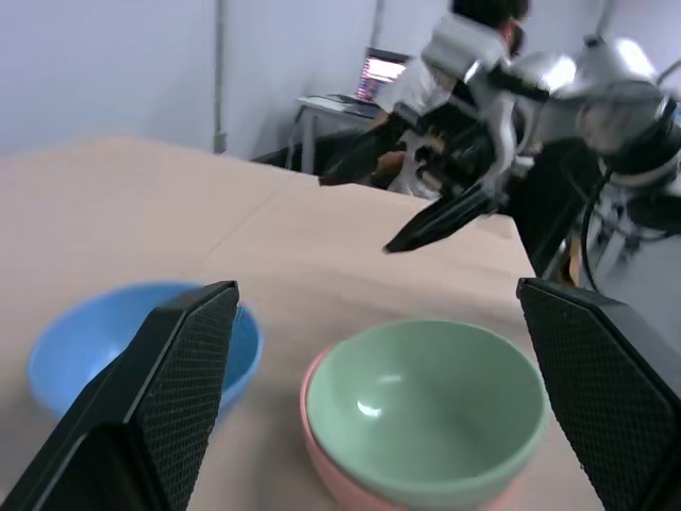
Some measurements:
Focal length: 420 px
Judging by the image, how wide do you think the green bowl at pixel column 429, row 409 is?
12.9 cm
